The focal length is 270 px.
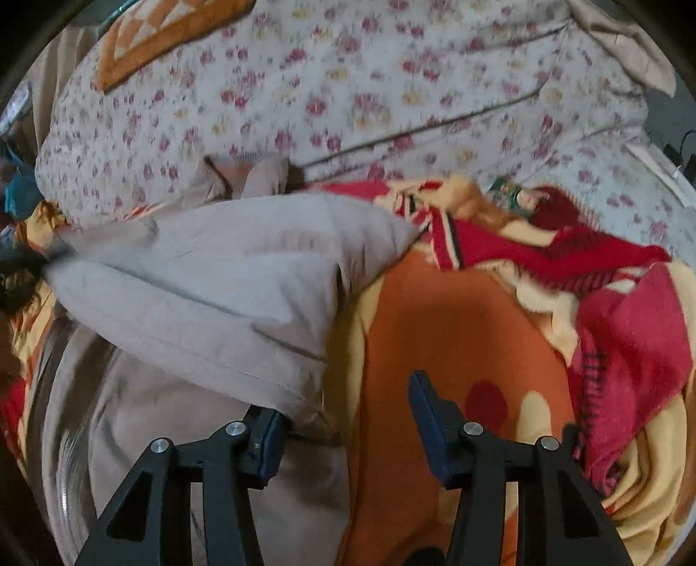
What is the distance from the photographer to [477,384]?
0.477 feet

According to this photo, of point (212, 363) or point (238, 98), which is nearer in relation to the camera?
point (212, 363)

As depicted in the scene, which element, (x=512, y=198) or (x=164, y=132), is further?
(x=164, y=132)

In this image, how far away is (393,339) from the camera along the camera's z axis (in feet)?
0.561

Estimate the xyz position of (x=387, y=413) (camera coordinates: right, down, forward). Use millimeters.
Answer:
(21, 59, 140)

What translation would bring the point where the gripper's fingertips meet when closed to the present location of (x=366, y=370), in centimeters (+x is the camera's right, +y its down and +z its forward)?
(0.9, 0.1, 2.8)

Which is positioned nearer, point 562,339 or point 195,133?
point 562,339

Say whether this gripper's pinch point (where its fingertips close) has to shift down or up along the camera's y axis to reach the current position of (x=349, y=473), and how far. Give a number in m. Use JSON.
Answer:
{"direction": "down", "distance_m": 0.048}

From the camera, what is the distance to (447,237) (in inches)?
8.95

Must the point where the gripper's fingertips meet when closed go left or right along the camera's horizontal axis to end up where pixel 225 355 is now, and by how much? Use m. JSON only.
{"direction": "left", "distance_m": 0.056}

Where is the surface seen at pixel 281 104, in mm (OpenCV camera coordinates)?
(-90, -267, 271)

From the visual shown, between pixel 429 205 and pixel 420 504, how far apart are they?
26.6 centimetres

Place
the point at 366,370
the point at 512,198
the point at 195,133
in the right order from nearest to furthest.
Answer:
the point at 366,370, the point at 512,198, the point at 195,133

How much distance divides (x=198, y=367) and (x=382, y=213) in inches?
7.52

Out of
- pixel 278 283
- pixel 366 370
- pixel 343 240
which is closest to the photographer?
pixel 278 283

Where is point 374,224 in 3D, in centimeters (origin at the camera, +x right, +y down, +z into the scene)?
(2.0, -6.9, 21.4)

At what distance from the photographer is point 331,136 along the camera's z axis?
28.5 centimetres

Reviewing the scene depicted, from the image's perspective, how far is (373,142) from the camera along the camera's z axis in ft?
0.937

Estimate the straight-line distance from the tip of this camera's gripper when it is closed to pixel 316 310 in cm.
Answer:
4.0

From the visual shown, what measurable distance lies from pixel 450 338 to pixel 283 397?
0.115 metres

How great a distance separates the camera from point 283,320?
124 mm

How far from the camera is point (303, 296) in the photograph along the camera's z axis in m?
0.136

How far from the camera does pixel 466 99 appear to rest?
9.41 inches

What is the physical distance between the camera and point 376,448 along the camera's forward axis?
0.127 m

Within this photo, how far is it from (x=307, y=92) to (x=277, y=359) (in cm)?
33.8

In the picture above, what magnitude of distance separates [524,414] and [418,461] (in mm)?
73

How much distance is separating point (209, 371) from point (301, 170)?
0.291 m
